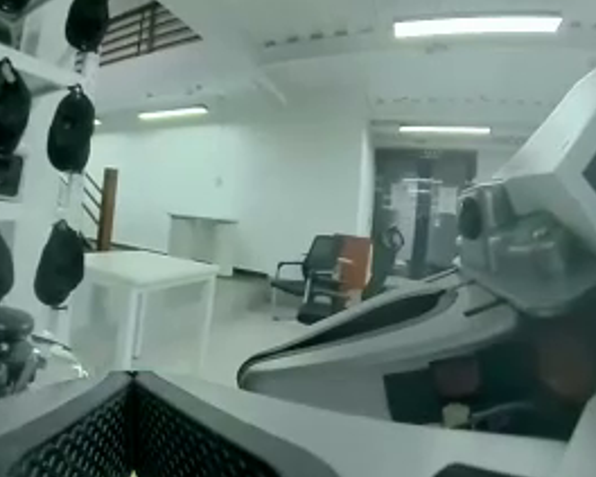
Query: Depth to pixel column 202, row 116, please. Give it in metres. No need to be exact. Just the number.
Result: 4.60
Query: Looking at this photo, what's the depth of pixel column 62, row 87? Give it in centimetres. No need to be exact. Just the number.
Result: 76
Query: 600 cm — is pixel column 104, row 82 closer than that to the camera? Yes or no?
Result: yes
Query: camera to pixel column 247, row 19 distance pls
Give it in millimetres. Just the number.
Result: 2926
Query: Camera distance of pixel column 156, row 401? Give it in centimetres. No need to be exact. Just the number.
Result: 8
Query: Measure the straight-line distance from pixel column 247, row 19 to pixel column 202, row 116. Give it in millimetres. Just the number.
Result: 1941
